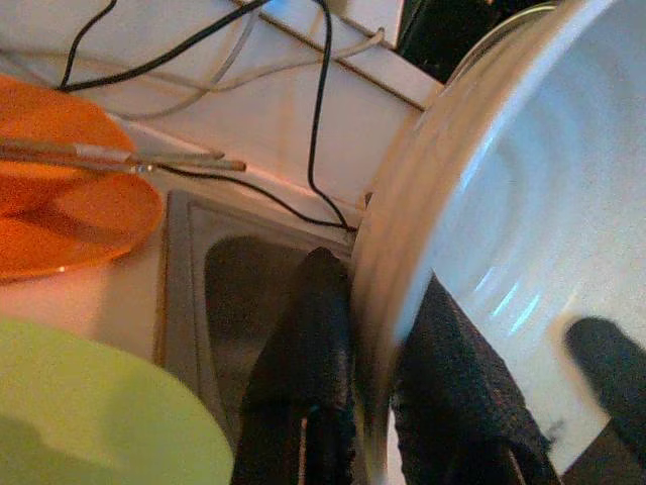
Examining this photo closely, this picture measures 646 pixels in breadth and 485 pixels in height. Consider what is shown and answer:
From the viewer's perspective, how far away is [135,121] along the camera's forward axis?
456mm

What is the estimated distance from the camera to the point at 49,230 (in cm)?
27.8

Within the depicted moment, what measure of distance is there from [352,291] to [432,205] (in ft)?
0.081

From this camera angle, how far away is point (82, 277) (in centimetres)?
26.4

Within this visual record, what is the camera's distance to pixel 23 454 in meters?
0.154

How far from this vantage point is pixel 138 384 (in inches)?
7.64

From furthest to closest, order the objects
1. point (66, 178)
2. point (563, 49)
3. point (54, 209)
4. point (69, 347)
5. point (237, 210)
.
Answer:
1. point (237, 210)
2. point (54, 209)
3. point (66, 178)
4. point (69, 347)
5. point (563, 49)

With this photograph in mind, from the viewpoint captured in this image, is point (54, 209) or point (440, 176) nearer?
point (440, 176)

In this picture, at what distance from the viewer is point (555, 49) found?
0.195 ft

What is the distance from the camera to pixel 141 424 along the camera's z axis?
0.589 ft

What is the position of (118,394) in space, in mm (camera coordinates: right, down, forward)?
(-94, 68, 187)

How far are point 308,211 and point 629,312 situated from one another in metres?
0.430

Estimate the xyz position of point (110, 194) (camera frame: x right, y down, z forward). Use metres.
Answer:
(-0.176, -0.042, 0.335)

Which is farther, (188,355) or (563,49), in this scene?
(188,355)

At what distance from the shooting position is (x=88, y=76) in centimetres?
40.3

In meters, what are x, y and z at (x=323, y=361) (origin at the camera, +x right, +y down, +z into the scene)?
(0.000, 0.017, 0.060)

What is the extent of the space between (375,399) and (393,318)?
15 millimetres

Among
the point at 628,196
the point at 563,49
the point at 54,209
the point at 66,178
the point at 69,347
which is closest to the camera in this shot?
the point at 563,49

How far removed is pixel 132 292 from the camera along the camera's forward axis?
276 mm

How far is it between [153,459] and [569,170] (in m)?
0.196

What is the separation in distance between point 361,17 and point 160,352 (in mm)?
394

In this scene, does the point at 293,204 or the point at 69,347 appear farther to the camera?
the point at 293,204

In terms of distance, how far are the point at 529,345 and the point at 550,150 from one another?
8.1 centimetres
